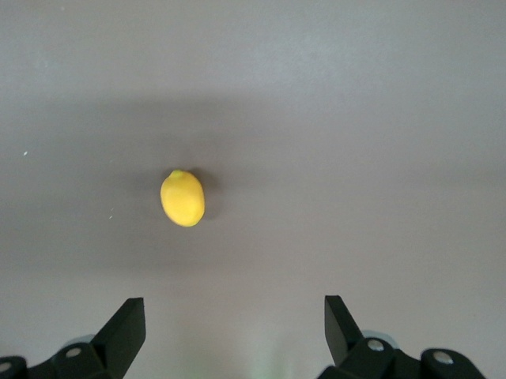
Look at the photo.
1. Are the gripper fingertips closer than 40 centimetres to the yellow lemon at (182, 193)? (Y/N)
Y
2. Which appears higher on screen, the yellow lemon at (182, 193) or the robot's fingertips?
the yellow lemon at (182, 193)
